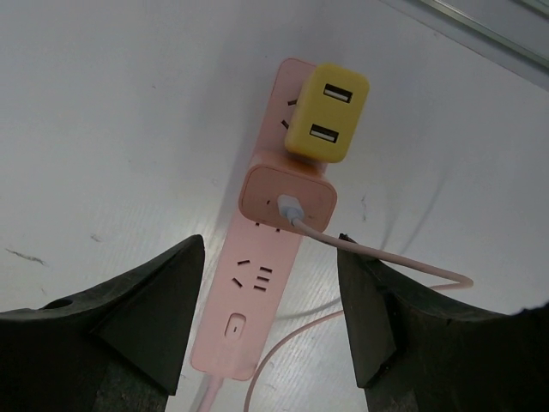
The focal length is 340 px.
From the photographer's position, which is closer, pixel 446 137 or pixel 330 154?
pixel 330 154

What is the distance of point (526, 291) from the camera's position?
0.24 metres

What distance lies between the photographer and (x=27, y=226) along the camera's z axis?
21.9 centimetres

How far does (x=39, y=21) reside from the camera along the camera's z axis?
0.644 feet

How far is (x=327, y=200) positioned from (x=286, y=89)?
0.07m

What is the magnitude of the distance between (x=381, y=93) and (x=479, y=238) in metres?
0.12

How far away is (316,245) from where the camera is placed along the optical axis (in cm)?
23.1

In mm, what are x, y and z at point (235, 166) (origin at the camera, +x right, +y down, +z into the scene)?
(-30, -24, 218)

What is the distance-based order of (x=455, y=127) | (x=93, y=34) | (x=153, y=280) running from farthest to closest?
(x=455, y=127) → (x=93, y=34) → (x=153, y=280)

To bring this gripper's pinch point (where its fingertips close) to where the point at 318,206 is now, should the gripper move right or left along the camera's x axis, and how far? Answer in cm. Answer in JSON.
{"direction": "right", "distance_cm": 2.2}

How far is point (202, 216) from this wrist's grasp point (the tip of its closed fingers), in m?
0.09

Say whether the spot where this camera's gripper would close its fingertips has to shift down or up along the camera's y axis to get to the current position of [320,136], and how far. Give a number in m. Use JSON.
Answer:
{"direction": "up", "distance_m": 0.048}

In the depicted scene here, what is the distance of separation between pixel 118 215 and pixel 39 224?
0.05 metres

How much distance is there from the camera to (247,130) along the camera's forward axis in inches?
8.44

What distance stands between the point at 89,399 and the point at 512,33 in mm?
280

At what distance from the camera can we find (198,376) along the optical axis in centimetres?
24.6

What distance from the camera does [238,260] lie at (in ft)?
0.66

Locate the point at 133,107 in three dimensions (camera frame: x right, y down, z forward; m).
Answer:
(-0.092, -0.060, 0.208)

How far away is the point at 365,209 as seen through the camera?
0.746 ft

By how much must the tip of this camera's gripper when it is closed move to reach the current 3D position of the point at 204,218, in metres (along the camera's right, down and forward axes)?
(-0.046, -0.009, 0.075)

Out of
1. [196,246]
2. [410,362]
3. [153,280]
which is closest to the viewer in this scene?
[410,362]

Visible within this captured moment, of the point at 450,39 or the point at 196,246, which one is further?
the point at 450,39

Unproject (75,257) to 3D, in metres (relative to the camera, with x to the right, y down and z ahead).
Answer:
(-0.138, 0.036, 0.225)

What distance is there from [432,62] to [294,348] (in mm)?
215

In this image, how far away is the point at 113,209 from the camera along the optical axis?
0.22 metres

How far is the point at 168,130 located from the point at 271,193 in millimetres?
100
